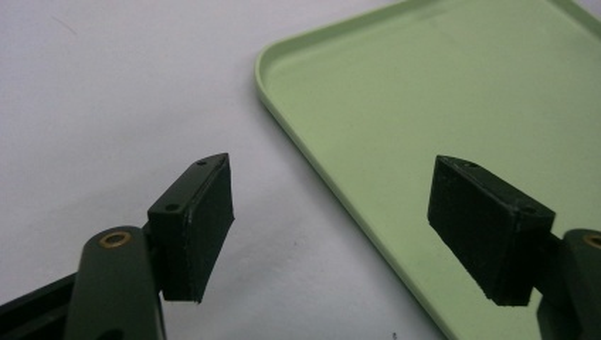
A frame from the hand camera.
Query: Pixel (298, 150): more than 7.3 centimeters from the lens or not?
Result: Yes
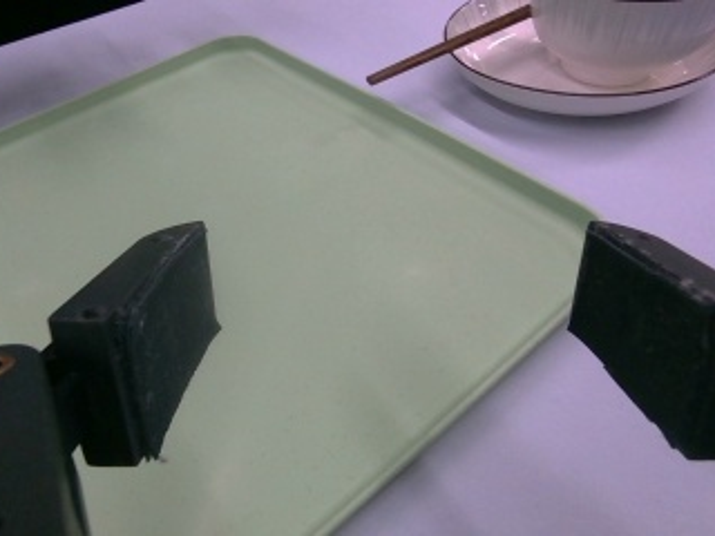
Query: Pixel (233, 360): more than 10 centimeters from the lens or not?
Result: Yes
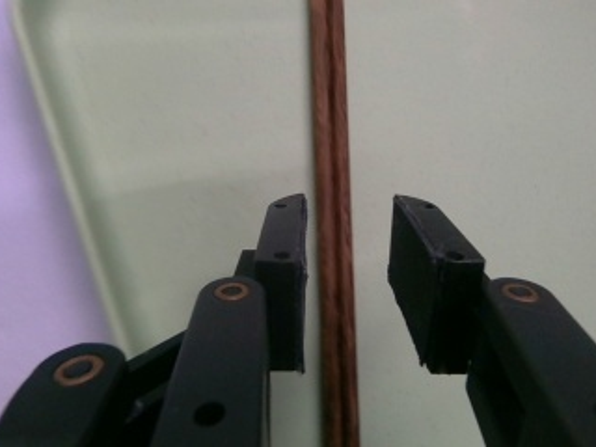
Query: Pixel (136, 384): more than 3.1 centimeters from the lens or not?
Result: Yes
